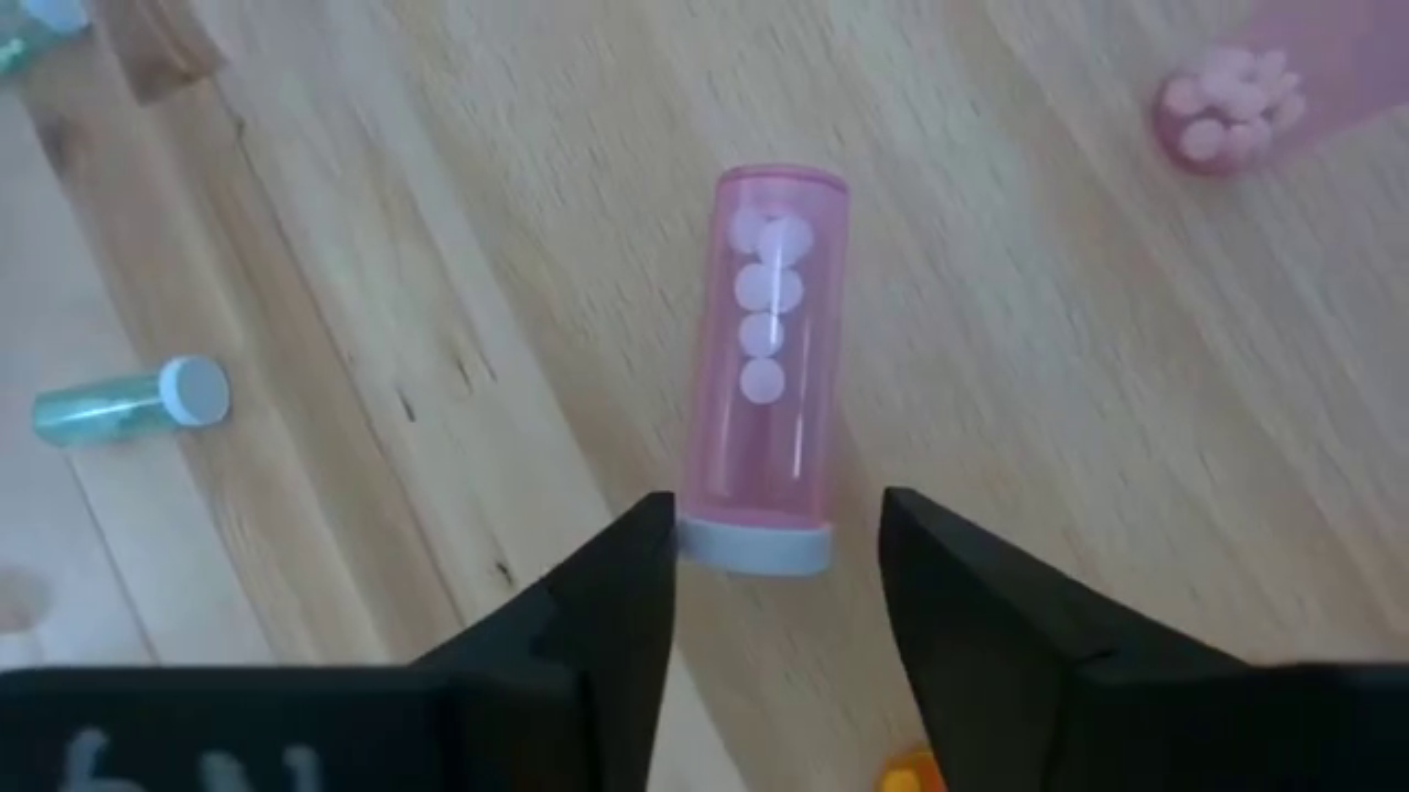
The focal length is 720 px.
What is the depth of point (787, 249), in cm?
12.7
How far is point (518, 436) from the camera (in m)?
0.282
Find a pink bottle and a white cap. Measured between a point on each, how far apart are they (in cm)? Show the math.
Pink bottle: pixel (1304, 75), depth ≈ 12.0 cm
White cap: pixel (192, 383), depth ≈ 26.8 cm
Gap in the image plane ≈ 30.2 cm
Depth gap = 26.8 − 12.0 = 14.8 cm
Straight-line distance = √(gap in the image plane² + depth gap²) = √(30.2² + 14.8²) = 33.6 cm
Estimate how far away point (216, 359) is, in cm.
28.6
